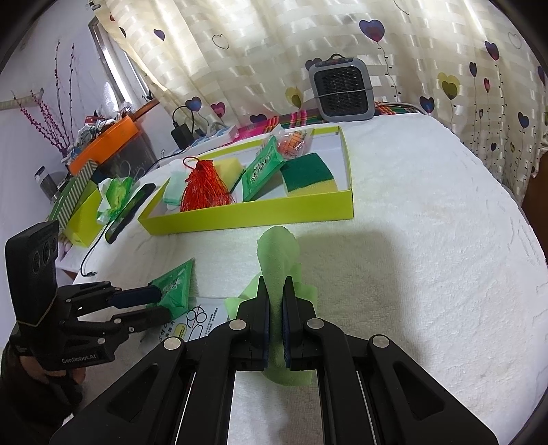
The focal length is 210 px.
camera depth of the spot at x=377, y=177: 21 cm
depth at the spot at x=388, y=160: 23 cm
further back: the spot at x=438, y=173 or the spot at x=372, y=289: the spot at x=438, y=173
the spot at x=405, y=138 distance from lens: 25 cm
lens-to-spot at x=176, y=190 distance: 30 cm
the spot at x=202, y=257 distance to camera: 22 cm
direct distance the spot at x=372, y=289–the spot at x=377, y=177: 14 cm
